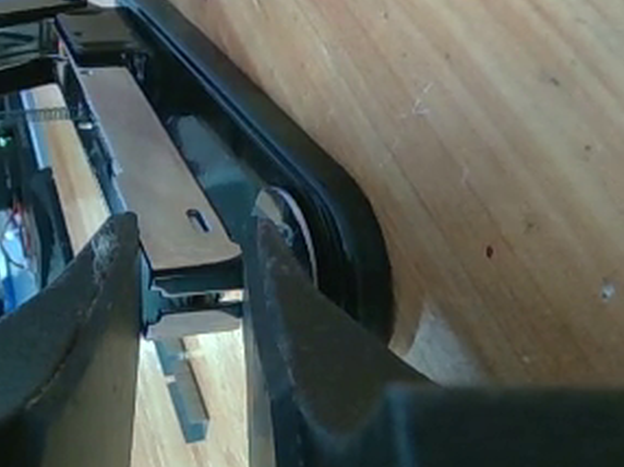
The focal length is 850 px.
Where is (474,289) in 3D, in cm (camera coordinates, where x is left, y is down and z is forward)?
(-2.2, 0.7, 12.0)

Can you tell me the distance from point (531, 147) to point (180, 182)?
8.2 centimetres

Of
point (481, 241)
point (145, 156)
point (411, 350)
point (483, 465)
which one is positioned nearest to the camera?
point (483, 465)

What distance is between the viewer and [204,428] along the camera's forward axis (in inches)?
10.32

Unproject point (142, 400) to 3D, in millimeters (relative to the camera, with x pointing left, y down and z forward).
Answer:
(68, 66, 346)

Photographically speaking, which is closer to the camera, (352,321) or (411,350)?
(352,321)

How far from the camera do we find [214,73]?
18.1cm

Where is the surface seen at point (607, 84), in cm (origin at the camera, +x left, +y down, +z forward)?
(-3.1, -1.6, 9.0)

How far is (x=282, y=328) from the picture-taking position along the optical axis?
0.10 meters

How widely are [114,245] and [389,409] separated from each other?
0.296 ft

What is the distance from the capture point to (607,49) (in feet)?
0.29

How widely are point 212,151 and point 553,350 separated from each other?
9.1 cm

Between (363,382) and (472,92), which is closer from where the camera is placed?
(363,382)

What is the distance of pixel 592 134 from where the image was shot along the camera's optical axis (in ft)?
0.31

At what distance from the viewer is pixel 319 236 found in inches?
5.72

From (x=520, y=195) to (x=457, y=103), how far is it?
0.053 ft

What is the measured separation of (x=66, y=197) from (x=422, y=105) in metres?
0.38

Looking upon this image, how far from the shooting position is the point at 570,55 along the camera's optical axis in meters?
0.09

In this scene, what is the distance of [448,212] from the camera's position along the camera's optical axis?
0.401ft

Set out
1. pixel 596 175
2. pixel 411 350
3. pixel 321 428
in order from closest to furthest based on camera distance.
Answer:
pixel 321 428 → pixel 596 175 → pixel 411 350

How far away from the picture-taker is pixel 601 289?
0.10 m

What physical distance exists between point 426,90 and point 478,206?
0.02m
